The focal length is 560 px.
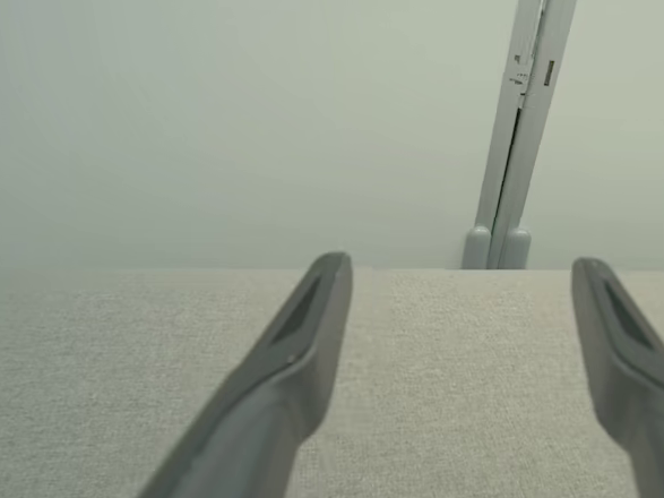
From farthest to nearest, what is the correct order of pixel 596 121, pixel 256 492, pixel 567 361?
1. pixel 596 121
2. pixel 567 361
3. pixel 256 492

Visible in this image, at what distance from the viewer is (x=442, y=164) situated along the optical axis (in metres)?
0.782

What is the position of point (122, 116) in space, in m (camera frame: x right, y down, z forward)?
(-0.253, -0.165, 0.736)

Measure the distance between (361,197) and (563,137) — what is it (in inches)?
12.29

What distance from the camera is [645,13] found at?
0.674 meters

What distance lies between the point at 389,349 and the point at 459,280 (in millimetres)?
129

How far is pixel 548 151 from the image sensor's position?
77.6 centimetres

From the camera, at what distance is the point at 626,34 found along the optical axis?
2.261 feet

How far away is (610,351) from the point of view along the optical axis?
0.245 ft

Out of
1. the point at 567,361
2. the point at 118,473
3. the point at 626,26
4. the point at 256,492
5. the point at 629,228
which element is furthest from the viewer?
the point at 629,228

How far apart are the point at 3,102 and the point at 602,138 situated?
30.94 inches

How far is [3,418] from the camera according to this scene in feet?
1.074

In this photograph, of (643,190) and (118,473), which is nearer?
(118,473)

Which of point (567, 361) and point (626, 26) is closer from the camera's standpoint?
point (567, 361)

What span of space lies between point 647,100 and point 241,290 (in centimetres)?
65.1

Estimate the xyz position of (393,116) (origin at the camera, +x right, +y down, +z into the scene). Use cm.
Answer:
(8.4, -18.1, 74.5)

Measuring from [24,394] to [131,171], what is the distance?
18.70 inches

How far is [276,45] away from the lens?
0.696m

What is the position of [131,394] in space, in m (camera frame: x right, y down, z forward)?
(-0.112, 0.083, 0.341)

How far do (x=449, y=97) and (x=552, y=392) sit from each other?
49.7cm

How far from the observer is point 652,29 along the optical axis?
684mm

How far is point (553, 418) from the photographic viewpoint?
0.320 m

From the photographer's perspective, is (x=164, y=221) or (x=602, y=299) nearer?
(x=602, y=299)
